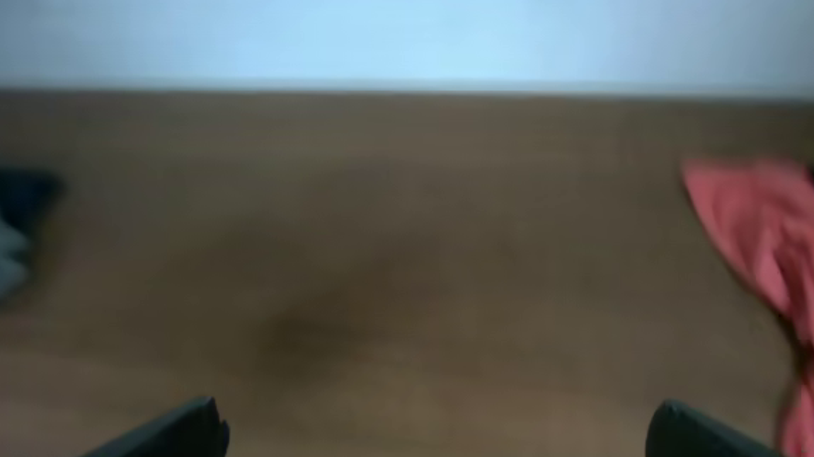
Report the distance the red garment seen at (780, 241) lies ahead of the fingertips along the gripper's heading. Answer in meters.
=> I'd say 0.307 meters.
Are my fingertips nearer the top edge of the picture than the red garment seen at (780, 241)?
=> No.
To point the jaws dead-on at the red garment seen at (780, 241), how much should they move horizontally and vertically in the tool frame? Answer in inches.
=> Shift 12.1 inches to the right and 3.5 inches down.
